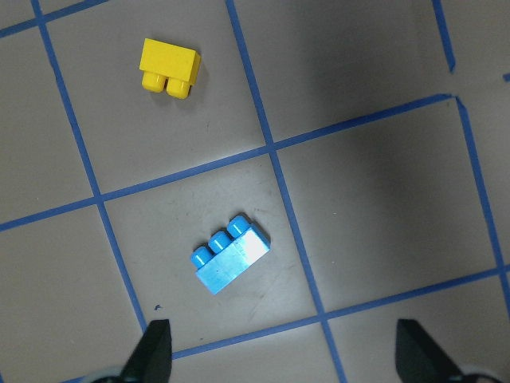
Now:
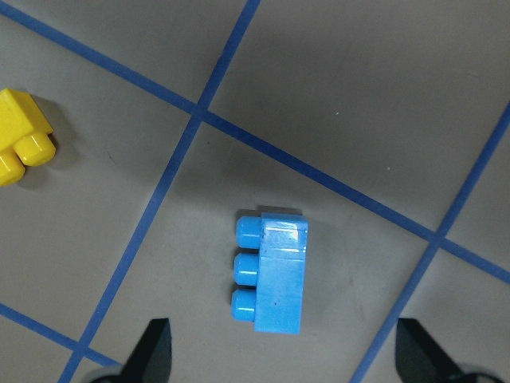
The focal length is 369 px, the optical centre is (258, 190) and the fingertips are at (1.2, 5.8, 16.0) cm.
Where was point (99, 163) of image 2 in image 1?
[200, 122]
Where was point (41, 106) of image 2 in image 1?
[200, 69]
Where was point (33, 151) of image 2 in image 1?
[176, 89]
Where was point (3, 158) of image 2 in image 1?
[159, 80]
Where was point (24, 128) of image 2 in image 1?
[184, 76]
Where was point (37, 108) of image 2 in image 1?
[195, 68]
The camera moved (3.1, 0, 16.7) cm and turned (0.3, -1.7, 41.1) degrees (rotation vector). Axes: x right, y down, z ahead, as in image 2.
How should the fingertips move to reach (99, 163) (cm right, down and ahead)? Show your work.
Same point in image 1: (200, 122)
Lens distortion: small
Corrected for the turn = (200, 122) rotated by (-0.3, 1.7, -41.1) degrees = (181, 175)
Shift in x = 181 - 99 = 82 px
Pixels from centre = 181 - 258 = -77 px
Depth = (focal length · move right - pixels from centre · move ahead) / shift = (369 · 3.1 - (-77) · 16.7) / 82 = (1143.9 - (-1285.9)) / 82 = 2429.8 / 82 = 29.6 cm
Right of the camera = (x - centre x) · depth / focal length = (99 - 258) · 29.6 / 369 = -12.8 cm
Down from the camera = (y - centre y) · depth / focal length = (163 - 190) · 29.6 / 369 = -2.2 cm
Offset = (right, down, depth) - fingertips = (-12.8, -2.2, 29.6) - (1.2, 5.8, 16.0) = (-14.0, -8.0, 13.6) cm
If I closed now, would that point be between the fingertips? no
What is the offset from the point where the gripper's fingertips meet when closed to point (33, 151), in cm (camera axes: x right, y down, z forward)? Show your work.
Same point in image 1: (176, 89)
Lens distortion: small
Corrected for the turn = (176, 89) rotated by (-0.3, 1.7, -41.1) degrees = (142, 166)
Shift in x = 142 - 33 = 109 px
Pixels from centre = 142 - 258 = -116 px
Depth = (focal length · move right - pixels from centre · move ahead) / shift = (369 · 3.1 - (-116) · 16.7) / 109 = (1143.9 - (-1937.2)) / 109 = 3081.1 / 109 = 28.3 cm
Right of the camera = (x - centre x) · depth / focal length = (33 - 258) · 28.3 / 369 = -17.3 cm
Down from the camera = (y - centre y) · depth / focal length = (151 - 190) · 28.3 / 369 = -3.0 cm
Offset = (right, down, depth) - fingertips = (-17.3, -3.0, 28.3) - (1.2, 5.8, 16.0) = (-18.5, -8.8, 12.3) cm
If I closed now, would that point be between the fingertips? no
